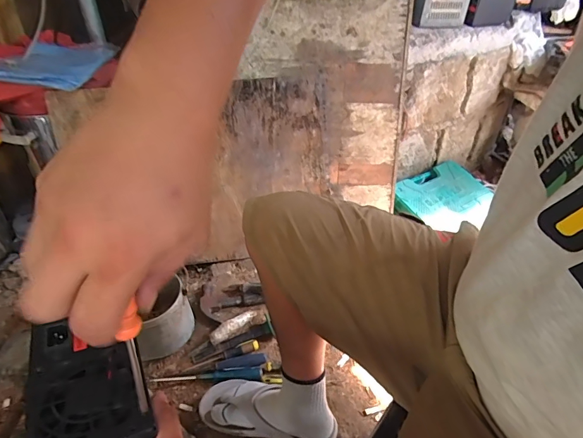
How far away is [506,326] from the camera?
10.67 inches

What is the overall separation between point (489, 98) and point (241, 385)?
124.0 cm

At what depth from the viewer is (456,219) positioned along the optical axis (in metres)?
1.178

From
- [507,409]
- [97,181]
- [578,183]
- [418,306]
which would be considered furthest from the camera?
[418,306]

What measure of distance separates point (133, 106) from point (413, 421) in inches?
14.10

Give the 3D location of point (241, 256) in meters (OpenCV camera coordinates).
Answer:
(-0.147, 0.111, 1.107)

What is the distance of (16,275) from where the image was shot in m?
1.106

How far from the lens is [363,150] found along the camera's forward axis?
3.473 ft

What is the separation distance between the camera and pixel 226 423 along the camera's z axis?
0.736 meters

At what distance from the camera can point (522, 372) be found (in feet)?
0.838

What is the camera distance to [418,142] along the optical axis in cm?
127.1

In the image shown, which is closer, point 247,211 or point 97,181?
point 97,181

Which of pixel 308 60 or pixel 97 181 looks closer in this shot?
pixel 97 181

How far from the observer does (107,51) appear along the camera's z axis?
1.132m

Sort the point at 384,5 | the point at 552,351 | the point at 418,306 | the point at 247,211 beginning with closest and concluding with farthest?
1. the point at 552,351
2. the point at 418,306
3. the point at 247,211
4. the point at 384,5

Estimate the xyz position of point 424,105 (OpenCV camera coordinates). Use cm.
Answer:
(42.2, -36.0, 118.9)

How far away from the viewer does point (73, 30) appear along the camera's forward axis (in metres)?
1.164

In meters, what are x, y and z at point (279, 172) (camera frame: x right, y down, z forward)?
(-0.033, -0.131, 1.058)

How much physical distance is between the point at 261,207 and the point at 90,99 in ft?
2.382

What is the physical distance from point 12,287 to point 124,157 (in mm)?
1162

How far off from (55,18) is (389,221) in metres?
1.196

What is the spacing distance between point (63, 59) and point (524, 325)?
1.196 meters

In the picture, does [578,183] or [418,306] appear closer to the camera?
[578,183]
